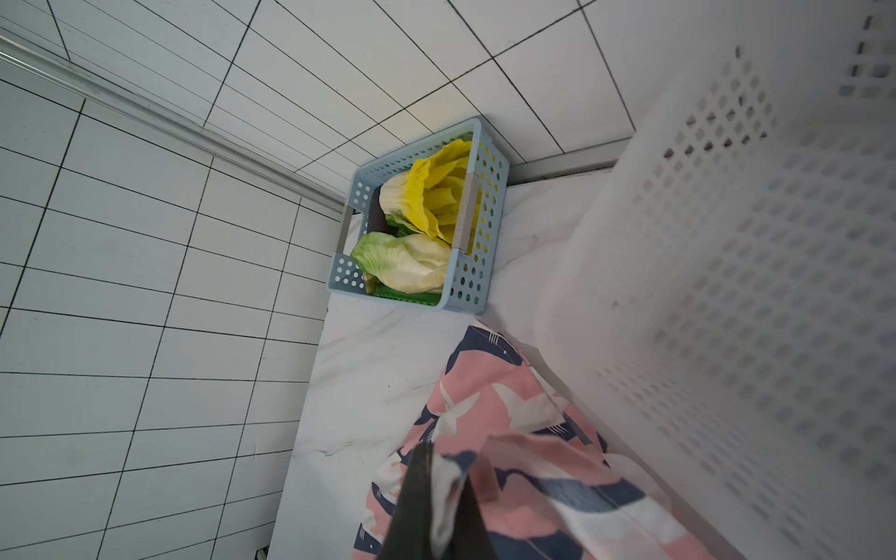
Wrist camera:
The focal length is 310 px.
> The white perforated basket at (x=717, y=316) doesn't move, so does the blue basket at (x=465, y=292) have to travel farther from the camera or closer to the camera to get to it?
closer
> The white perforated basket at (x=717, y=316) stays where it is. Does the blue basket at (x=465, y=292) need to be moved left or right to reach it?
right
